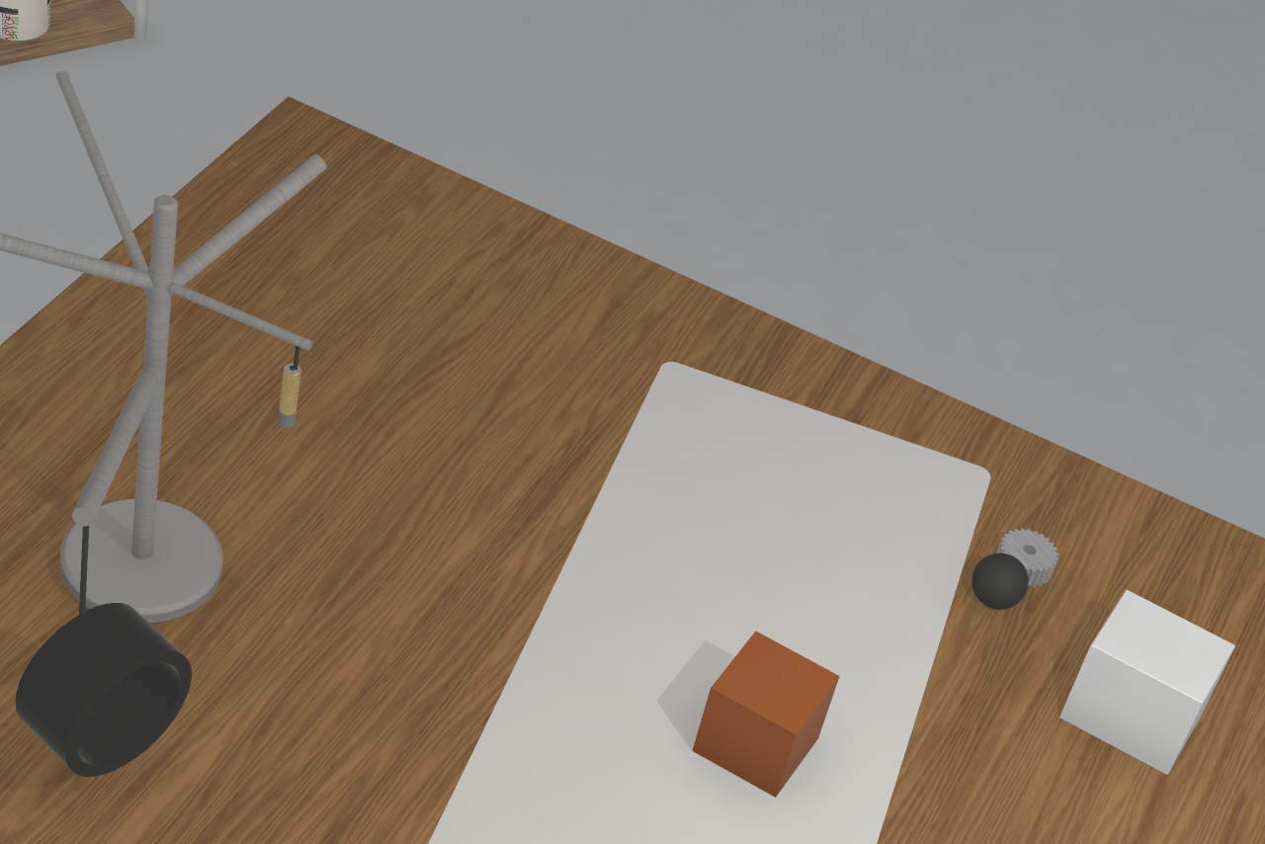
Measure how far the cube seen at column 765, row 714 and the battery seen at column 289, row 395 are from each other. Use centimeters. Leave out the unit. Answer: 36
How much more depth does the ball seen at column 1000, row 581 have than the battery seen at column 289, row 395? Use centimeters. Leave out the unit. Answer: 25
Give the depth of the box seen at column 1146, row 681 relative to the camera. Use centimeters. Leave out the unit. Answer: 171
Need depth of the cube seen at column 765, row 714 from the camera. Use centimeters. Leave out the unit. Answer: 164
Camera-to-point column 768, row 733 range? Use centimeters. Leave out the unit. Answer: 165
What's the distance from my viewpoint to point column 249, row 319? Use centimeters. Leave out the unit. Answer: 154
